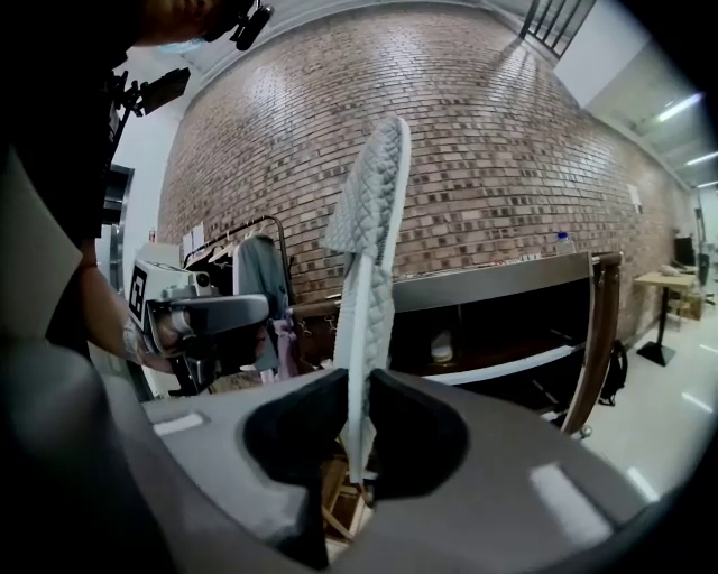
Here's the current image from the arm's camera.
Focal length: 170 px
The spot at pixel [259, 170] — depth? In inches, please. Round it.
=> I'd say 41 in.
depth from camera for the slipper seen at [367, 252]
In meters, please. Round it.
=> About 0.10 m from the camera.
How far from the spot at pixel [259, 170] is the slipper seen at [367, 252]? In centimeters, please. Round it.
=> roughly 148 cm
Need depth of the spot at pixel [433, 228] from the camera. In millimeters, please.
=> Estimated at 838 mm.
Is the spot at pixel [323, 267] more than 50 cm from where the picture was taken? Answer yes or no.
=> Yes
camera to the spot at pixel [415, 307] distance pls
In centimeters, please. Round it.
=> I'd estimate 42 cm.
